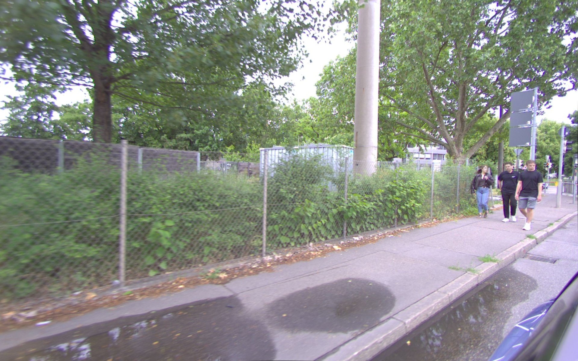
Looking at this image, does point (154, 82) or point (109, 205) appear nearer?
point (154, 82)

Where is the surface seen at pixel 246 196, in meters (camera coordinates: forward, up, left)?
(4.76, -0.30, 0.62)

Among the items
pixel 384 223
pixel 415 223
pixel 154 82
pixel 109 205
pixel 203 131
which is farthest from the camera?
pixel 203 131

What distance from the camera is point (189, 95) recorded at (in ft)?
14.4

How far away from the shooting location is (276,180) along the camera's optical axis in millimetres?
5259

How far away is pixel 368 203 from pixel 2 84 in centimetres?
625

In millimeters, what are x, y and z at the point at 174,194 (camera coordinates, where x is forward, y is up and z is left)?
(3771, -208, 1397)

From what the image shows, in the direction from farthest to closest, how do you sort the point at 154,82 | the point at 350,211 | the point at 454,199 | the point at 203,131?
the point at 203,131, the point at 454,199, the point at 350,211, the point at 154,82

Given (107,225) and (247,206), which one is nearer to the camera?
(107,225)

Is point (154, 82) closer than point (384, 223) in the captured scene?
Yes

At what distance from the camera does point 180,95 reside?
4.39 metres

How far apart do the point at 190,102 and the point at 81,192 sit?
1.86 metres

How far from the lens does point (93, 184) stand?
11.3ft

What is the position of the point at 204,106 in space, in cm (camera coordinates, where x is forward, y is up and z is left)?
(398, 91, 108)

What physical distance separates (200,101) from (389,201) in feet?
15.6

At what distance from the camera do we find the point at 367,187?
258 inches

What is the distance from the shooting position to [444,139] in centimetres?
2197

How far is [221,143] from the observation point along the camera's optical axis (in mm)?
31176

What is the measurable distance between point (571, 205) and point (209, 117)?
1769cm

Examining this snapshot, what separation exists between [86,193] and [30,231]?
0.68 metres

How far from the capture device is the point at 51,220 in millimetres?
3595

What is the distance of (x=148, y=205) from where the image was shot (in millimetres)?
3589

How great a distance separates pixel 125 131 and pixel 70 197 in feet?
96.2
